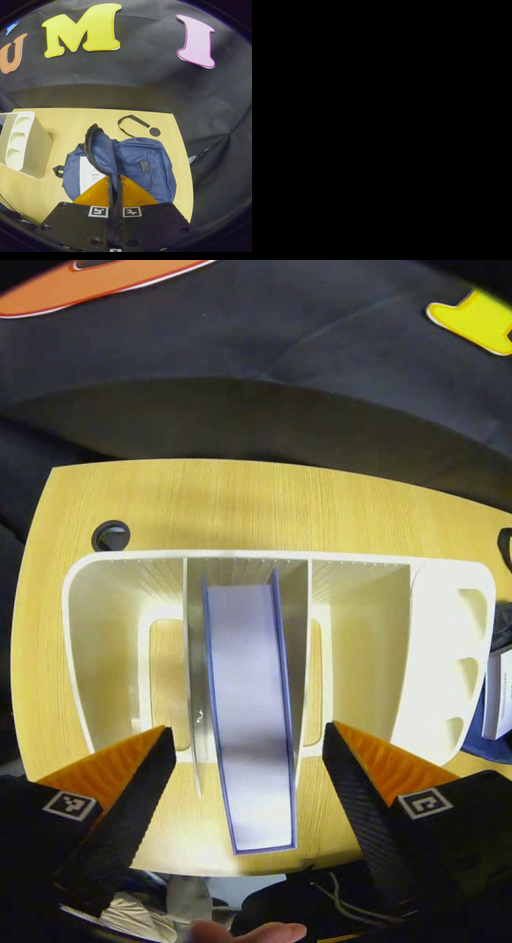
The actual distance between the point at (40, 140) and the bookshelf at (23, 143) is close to 98 millimeters.
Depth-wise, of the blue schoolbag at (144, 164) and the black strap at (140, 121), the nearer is the blue schoolbag.
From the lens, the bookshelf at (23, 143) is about 242 millimeters away.
